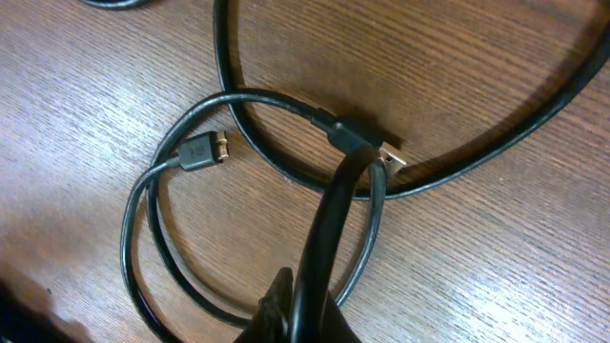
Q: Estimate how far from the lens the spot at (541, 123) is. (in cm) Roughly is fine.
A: 11 cm
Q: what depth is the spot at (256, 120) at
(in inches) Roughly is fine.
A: 6 in
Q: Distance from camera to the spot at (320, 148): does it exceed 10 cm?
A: yes
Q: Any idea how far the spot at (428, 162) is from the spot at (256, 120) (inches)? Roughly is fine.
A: 3 in
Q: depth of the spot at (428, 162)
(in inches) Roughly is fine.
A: 5 in
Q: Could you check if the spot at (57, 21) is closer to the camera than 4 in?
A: no
